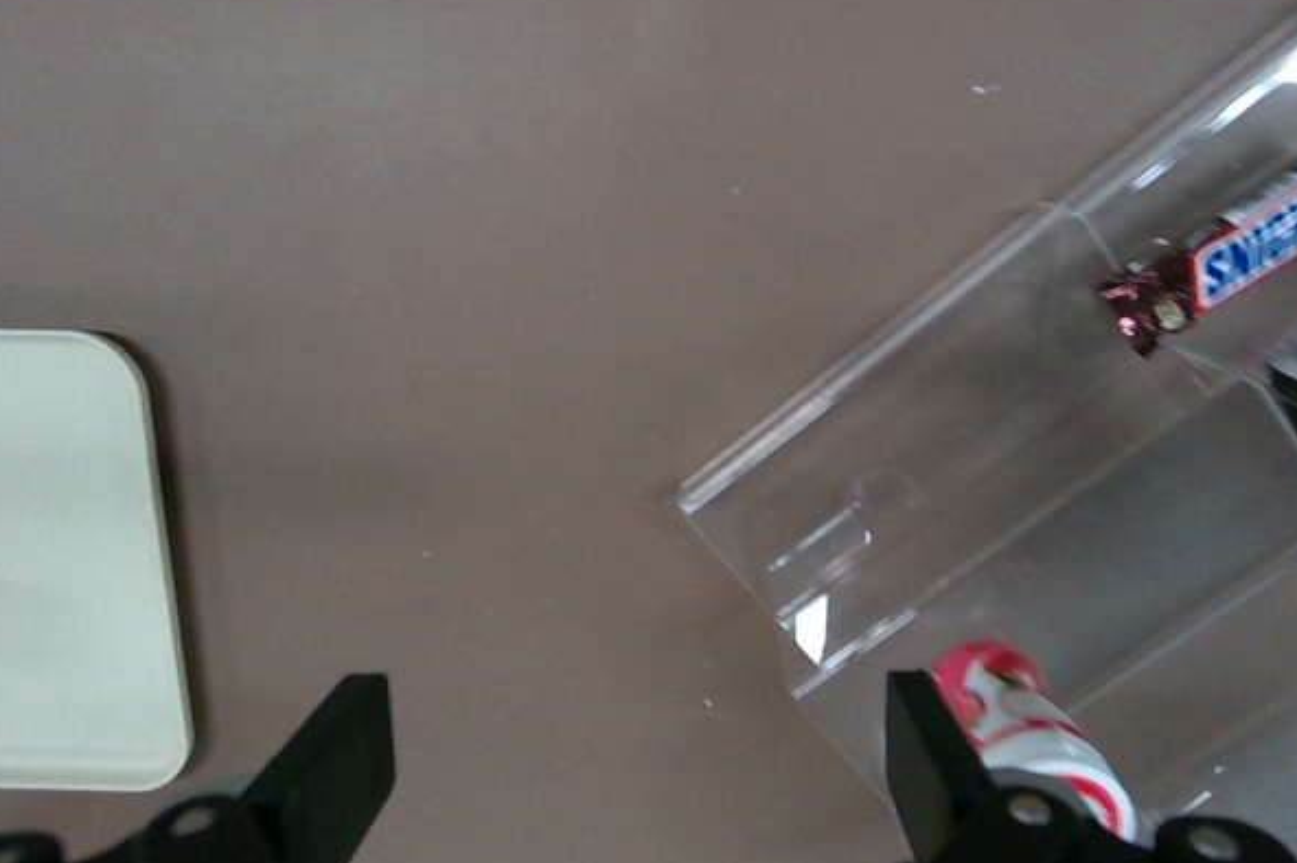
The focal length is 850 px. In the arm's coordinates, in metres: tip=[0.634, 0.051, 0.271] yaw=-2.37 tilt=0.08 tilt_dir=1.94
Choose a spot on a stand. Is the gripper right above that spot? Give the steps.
Stand: at (969, 454)
Spot straight below the gripper: (696, 382)
Gap right in the picture ~ 0.138 m
Gap up in the picture ~ -0.040 m
Picture right, in the arm's axes = (cos(yaw), sin(yaw)) = (cos(-2.37), sin(-2.37)) = (-0.717, -0.697)
Picture up, in the arm's axes = (-sin(yaw), cos(yaw)) = (0.697, -0.717)
Move = gap right * picture right + gap up * picture up = 0.138 * (-0.717, -0.697) + (-0.040) * (0.697, -0.717) = (-0.127, -0.068) m
Target = tip + move = (0.634, 0.051) + (-0.127, -0.068) = (0.507, -0.017) m
Length of the move = sqrt((-0.127)**2 + (-0.068)**2) = 0.144 m
Lined up (within 0.02 m)? 0.144 >= 0.02, so no
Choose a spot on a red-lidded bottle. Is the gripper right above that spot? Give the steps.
Red-lidded bottle: at (1032, 730)
Spot straight below the gripper: (696, 382)
Gap right in the picture ~ 0.122 m
Gap up in the picture ~ -0.098 m
Picture right, in the arm's axes = (cos(yaw), sin(yaw)) = (cos(-2.37), sin(-2.37)) = (-0.717, -0.697)
Picture up, in the arm's axes = (-sin(yaw), cos(yaw)) = (0.697, -0.717)
Move = gap right * picture right + gap up * picture up = 0.122 * (-0.717, -0.697) + (-0.098) * (0.697, -0.717) = (-0.156, -0.015) m
Target = tip + move = (0.634, 0.051) + (-0.156, -0.015) = (0.478, 0.036) m
Length of the move = sqrt((-0.156)**2 + (-0.015)**2) = 0.157 m
Lined up (within 0.02 m)? 0.157 >= 0.02, so no
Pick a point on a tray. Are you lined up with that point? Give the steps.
Tray: at (75, 566)
Spot straight below the gripper: (696, 382)
Gap right in the picture ~ -0.340 m
Gap up in the picture ~ -0.097 m
Picture right, in the arm's axes = (cos(yaw), sin(yaw)) = (cos(-2.37), sin(-2.37)) = (-0.717, -0.697)
Picture up, in the arm's axes = (-sin(yaw), cos(yaw)) = (0.697, -0.717)
Move = gap right * picture right + gap up * picture up = -0.340 * (-0.717, -0.697) + (-0.097) * (0.697, -0.717) = (0.176, 0.307) m
Target = tip + move = (0.634, 0.051) + (0.176, 0.307) = (0.810, 0.358) m
Length of the move = sqrt(0.176**2 + 0.307**2) = 0.354 m
Lined up (within 0.02 m)? 0.354 >= 0.02, so no
